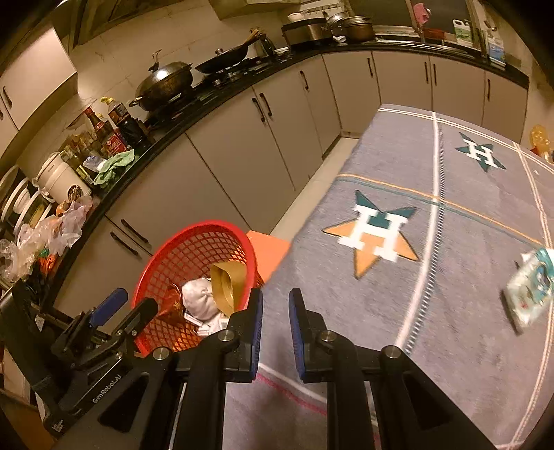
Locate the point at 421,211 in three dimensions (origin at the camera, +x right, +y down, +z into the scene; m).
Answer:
(0.164, -0.031, 0.193)

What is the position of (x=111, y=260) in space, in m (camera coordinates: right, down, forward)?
(-0.541, 0.072, 0.557)

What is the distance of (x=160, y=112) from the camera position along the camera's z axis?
75.8cm

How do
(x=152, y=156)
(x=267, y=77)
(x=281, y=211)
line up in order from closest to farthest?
(x=152, y=156) → (x=267, y=77) → (x=281, y=211)

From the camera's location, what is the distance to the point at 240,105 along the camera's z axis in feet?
2.49

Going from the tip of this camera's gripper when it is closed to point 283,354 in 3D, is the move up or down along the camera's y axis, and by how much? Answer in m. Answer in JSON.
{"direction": "down", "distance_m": 0.062}

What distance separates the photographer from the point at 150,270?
29.3 centimetres

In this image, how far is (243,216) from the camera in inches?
39.23

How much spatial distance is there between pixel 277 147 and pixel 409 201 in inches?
36.43

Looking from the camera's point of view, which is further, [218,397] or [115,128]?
[115,128]

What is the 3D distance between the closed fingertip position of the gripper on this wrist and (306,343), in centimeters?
5.5

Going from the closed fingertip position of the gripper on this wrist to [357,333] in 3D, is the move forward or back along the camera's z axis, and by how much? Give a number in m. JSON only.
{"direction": "forward", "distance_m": 0.024}

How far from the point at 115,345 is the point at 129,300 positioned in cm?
69.3

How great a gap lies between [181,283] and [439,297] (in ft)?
1.18

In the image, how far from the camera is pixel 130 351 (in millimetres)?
115

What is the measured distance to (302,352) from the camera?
73 millimetres

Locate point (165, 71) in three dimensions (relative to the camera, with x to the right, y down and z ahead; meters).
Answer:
(-0.461, -0.720, 0.605)

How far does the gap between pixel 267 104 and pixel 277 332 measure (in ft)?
3.27

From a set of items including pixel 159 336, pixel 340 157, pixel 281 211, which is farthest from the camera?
pixel 340 157

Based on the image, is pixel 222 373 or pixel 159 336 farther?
pixel 159 336

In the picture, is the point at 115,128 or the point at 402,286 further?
the point at 115,128

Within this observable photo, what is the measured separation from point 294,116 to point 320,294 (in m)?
1.12

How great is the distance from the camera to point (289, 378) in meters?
0.15

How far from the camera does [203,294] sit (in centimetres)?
28.0

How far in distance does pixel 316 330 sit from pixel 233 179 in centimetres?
86.7

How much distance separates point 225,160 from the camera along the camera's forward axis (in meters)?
0.81

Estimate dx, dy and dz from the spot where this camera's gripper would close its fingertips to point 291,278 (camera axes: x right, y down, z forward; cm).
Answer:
(1.7, 0.1, 7.3)
